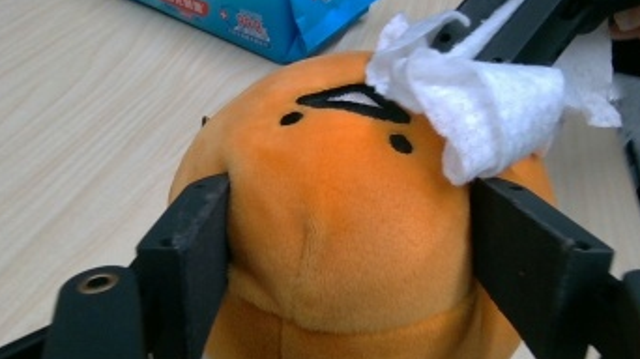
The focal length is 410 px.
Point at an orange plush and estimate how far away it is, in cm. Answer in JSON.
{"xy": [358, 316], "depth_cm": 7.5}
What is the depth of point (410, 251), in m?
0.076
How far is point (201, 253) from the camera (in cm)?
7.1
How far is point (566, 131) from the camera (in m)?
0.271
